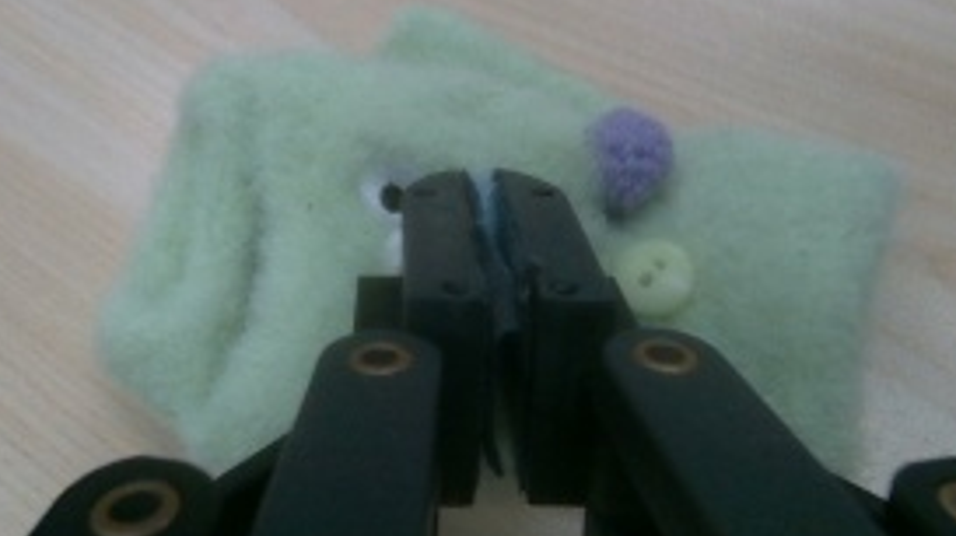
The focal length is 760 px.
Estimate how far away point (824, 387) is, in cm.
9.8
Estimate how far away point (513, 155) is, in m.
0.12
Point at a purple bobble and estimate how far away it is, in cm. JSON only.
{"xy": [632, 138], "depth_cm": 10.8}
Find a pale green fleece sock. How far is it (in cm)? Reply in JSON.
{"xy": [309, 124], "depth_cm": 13.0}
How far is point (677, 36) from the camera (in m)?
0.15
